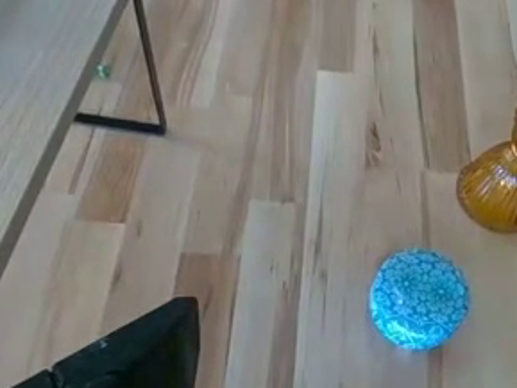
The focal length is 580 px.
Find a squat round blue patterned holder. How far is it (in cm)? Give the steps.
Location: (419, 294)
Endpoints: (418, 249), (418, 347)
Span in the image = 347 − 249 = 98 px
Actual span ≈ 6.6 cm
Distance = focal length × actual span / span in the image = 580 × 6.6 / 98 = 39.1 cm
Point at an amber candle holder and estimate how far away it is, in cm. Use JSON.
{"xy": [501, 183], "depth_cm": 43.8}
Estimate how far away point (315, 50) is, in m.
0.539
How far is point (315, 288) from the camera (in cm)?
41.7
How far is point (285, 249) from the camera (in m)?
0.432
